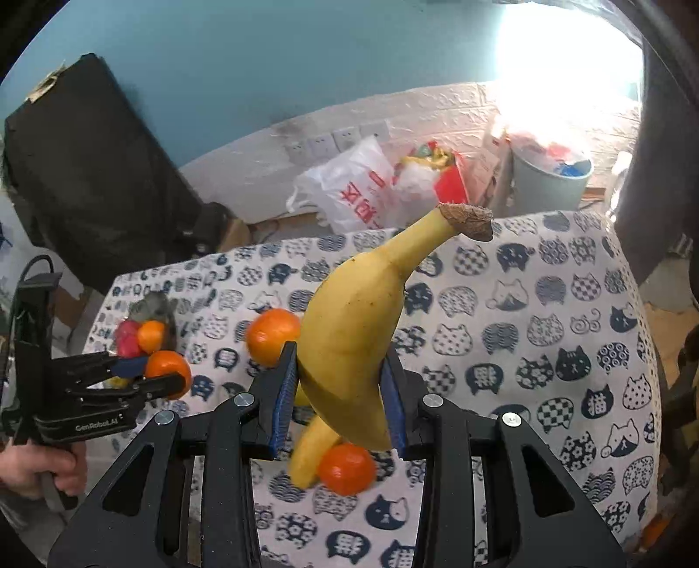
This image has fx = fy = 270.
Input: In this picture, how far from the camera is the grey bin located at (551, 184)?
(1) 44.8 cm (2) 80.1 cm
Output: 1
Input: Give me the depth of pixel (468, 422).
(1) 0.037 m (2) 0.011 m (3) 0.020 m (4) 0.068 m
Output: 4
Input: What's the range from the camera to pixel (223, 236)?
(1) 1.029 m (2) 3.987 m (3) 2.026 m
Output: 1
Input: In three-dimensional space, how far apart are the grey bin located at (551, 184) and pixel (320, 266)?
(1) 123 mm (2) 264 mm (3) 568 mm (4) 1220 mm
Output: 3
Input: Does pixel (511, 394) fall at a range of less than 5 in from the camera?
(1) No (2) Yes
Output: 1
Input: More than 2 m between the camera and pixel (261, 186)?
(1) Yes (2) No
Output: 2
